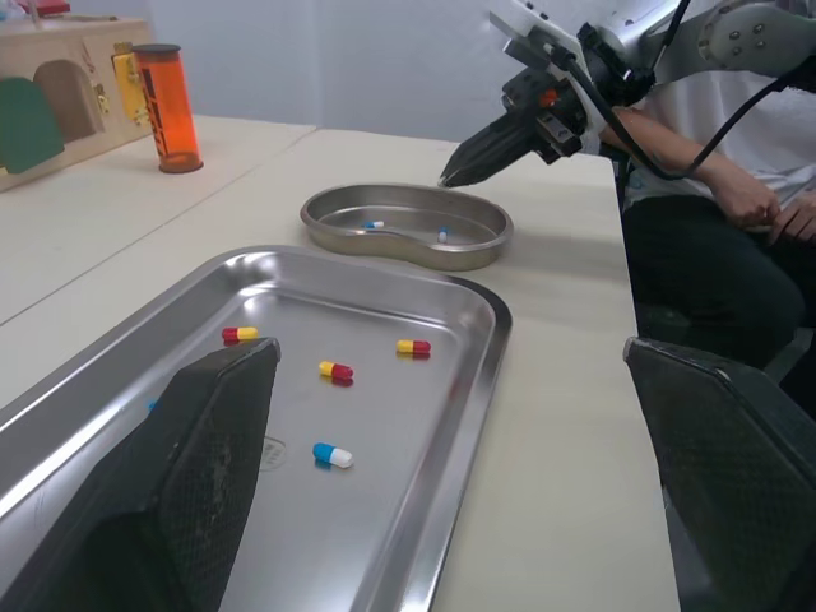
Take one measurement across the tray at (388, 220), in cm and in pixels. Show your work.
True size ≈ 17.6 cm
Opposite edges: (303, 205), (508, 241)
Size in pixels = √((508 − 303)² + (241 − 205)²) = 208 px
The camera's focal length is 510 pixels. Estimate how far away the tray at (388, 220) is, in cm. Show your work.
Distance = focal length × true size ÷ size in pixels = 510 × 17.6 ÷ 208 = 43.2 cm
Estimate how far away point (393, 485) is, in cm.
22.8
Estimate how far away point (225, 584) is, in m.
0.072
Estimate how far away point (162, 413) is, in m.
0.068
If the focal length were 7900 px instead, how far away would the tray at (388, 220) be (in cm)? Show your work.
Distance = focal length × true size ÷ size in pixels = 7900 × 17.6 ÷ 208 = 668.5 cm
